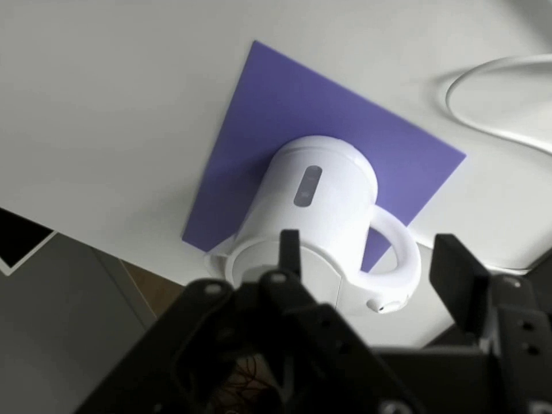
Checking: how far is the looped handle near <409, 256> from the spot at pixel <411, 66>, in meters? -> 0.190 m.
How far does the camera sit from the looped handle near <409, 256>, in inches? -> 16.1 in.
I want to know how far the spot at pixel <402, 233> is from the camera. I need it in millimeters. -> 439 mm.
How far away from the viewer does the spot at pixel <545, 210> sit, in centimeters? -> 46.4 cm.
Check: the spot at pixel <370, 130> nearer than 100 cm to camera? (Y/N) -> Y.
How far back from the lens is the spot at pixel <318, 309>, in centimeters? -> 10.1 cm.
